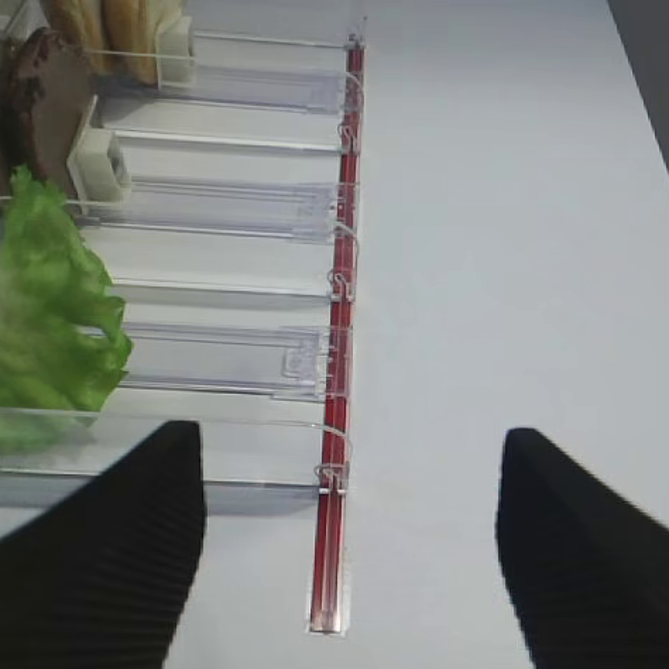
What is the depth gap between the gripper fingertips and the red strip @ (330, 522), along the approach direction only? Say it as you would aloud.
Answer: Thirteen centimetres
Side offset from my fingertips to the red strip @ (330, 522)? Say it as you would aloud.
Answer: One centimetre to the left
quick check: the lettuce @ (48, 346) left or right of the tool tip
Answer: Left
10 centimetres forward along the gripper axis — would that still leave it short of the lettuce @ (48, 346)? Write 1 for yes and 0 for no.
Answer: 1
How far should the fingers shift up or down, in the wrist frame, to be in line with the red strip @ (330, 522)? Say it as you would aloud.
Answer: Twelve centimetres down
